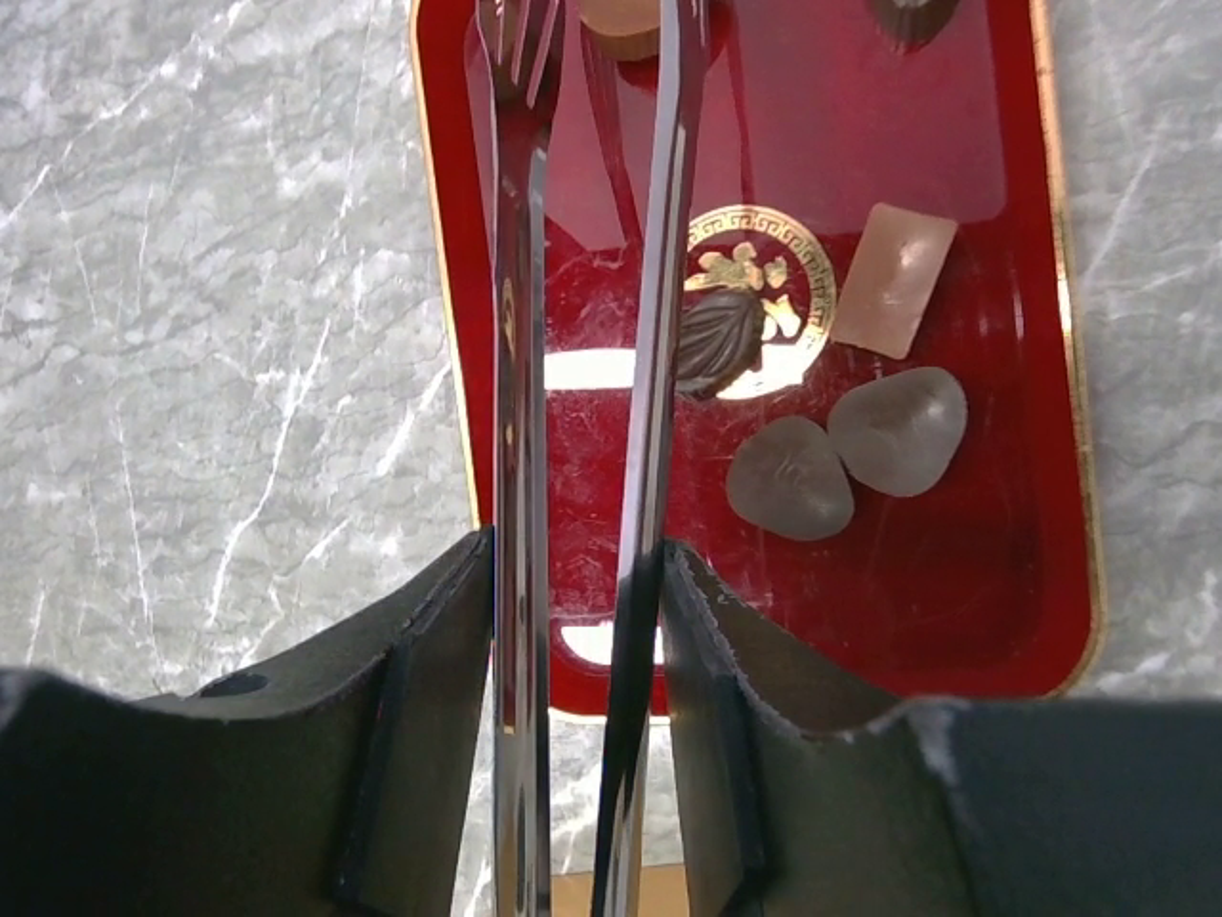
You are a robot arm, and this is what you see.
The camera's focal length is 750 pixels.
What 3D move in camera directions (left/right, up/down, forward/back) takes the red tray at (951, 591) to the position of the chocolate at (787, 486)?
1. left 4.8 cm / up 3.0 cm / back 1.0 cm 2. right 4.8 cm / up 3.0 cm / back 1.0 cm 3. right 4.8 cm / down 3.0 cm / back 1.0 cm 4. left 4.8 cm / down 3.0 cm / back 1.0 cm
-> 1.
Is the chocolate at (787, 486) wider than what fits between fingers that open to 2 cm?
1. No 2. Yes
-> 2.
